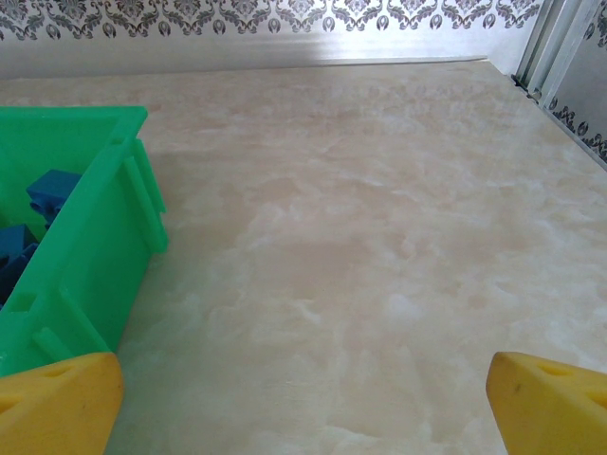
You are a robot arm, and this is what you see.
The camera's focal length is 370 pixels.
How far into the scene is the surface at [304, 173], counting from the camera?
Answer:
approximately 28.4 centimetres
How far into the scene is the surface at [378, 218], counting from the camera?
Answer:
approximately 24.9 centimetres
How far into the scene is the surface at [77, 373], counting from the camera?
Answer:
approximately 7.7 centimetres
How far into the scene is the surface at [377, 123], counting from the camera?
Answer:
approximately 33.6 centimetres
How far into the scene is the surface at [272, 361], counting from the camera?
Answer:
approximately 18.0 centimetres
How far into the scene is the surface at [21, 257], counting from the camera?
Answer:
approximately 16.5 centimetres
